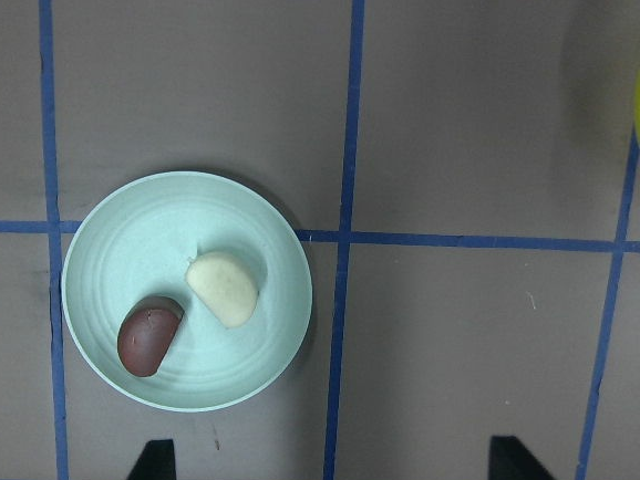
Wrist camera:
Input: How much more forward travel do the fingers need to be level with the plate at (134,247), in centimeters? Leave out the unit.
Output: 27
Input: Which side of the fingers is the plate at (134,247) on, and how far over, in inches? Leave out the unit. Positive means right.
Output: -6
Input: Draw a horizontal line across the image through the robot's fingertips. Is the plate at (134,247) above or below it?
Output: above
